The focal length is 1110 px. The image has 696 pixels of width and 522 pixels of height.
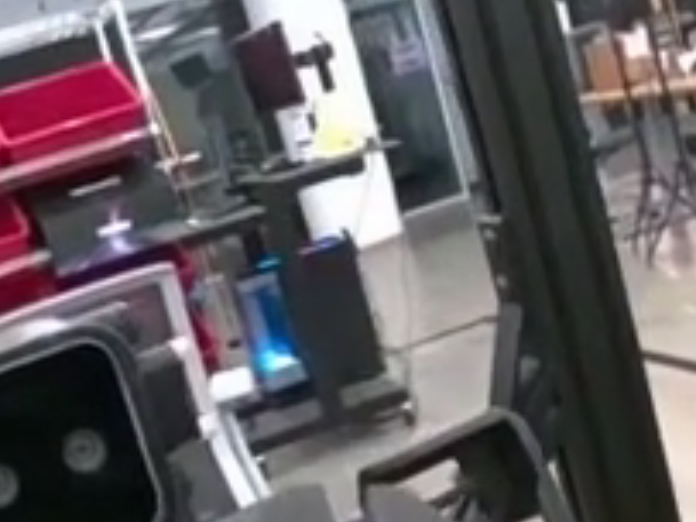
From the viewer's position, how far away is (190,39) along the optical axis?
472.6 centimetres

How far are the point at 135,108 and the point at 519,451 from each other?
11.753ft

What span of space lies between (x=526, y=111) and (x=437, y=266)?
448.3 cm

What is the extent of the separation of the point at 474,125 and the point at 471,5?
1.73 inches

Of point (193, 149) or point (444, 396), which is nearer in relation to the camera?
point (444, 396)

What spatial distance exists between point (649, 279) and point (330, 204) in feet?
4.674

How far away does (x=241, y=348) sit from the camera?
3856 mm

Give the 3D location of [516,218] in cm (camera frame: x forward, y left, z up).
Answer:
(43.2, -6.3, 1.5)

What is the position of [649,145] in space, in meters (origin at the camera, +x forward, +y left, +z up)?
(5.085, -1.314, 0.493)

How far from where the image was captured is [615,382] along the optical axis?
1.452 feet

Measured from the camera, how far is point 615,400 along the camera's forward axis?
1.453 ft

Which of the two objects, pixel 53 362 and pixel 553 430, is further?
pixel 553 430

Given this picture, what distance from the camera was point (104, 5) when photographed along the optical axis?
4.684 m

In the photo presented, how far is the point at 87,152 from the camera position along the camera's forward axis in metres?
3.609

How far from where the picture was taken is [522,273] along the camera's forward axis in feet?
1.424

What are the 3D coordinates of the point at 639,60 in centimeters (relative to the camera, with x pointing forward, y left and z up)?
(504.1, -125.1, 85.9)

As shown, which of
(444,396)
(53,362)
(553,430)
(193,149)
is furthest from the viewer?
(193,149)

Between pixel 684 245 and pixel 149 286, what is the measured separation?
348.0 centimetres

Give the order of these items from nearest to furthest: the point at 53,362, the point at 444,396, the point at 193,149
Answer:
1. the point at 53,362
2. the point at 444,396
3. the point at 193,149

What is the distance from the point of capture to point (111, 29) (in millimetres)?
4580

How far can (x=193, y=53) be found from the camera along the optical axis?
4.595 m

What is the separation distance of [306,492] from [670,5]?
520.3 cm
